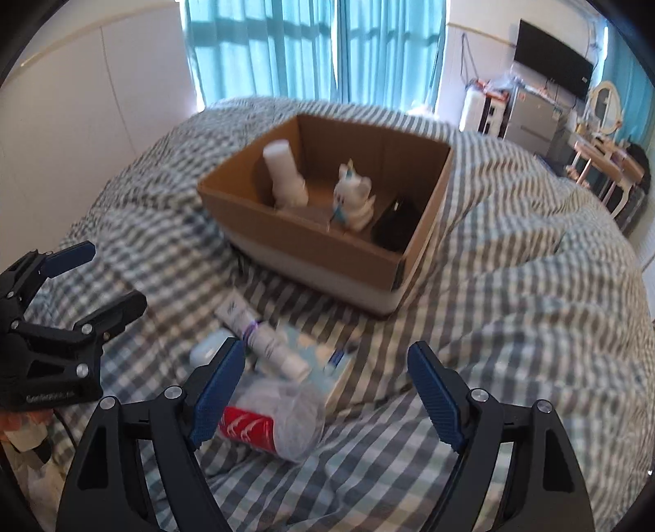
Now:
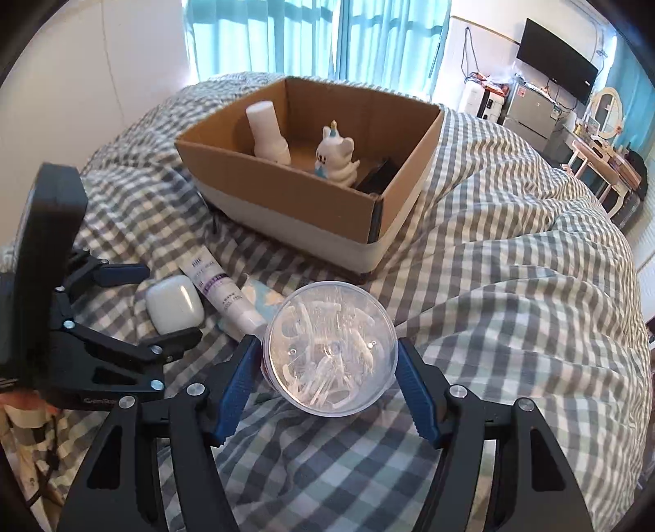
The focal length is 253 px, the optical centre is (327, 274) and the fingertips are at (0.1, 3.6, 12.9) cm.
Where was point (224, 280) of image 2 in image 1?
[262, 326]
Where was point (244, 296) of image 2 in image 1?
[283, 341]
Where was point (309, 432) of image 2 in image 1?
[350, 460]
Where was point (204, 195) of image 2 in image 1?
[227, 238]
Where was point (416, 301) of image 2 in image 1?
[434, 337]
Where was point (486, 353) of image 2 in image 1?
[495, 384]
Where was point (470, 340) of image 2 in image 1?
[482, 372]
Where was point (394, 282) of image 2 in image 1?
[414, 320]
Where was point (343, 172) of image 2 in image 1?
[361, 211]
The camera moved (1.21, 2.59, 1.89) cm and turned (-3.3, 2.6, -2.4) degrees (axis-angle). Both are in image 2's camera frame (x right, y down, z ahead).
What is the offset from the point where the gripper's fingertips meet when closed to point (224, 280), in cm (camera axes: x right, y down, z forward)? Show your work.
Same point in image 1: (262, 326)
Lens distortion: too large to triangulate
Estimated depth: about 19.1 cm
Right of the camera: about -8.2 cm
Down from the camera: about 0.4 cm
From the fingertips = (right, down, depth) - fingertips = (-8.2, 0.4, 19.1) - (0.1, 3.6, 12.9) = (-8.3, -3.2, 6.2) cm
If I closed now, would that point be between the fingertips? no
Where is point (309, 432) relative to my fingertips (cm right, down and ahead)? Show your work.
Same point in image 1: (350, 460)
Lens distortion: too large to triangulate
Estimated depth: about 11.1 cm
Right of the camera: about -0.9 cm
Down from the camera: about 8.1 cm
From the fingertips = (right, down, depth) - fingertips = (-0.9, 8.1, 11.1) - (0.1, 3.6, 12.9) = (-1.0, 4.5, -1.8) cm
If I closed now, would that point be between the fingertips? no
